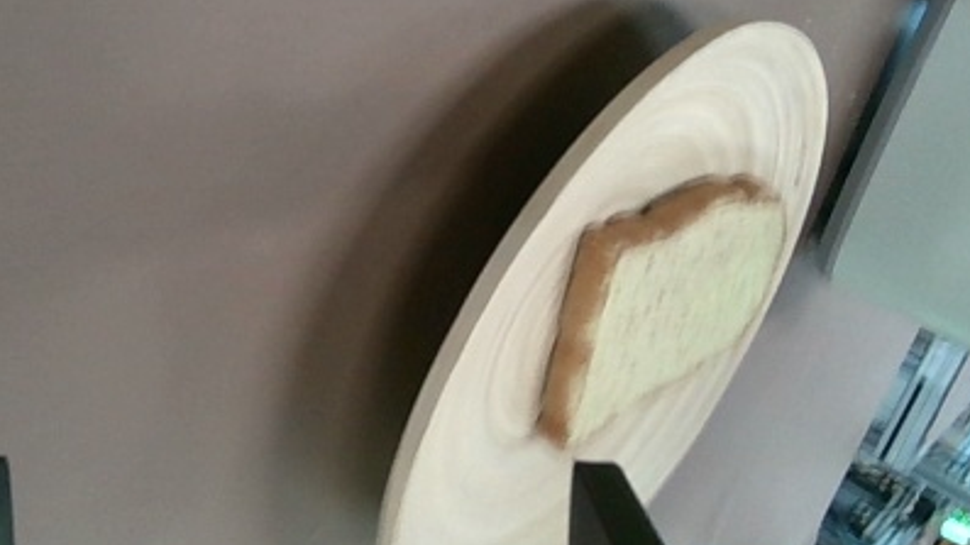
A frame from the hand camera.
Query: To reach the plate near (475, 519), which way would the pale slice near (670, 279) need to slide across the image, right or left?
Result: Left.
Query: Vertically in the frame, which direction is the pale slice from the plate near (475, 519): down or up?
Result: Up.
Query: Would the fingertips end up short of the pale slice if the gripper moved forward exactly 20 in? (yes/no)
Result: No.
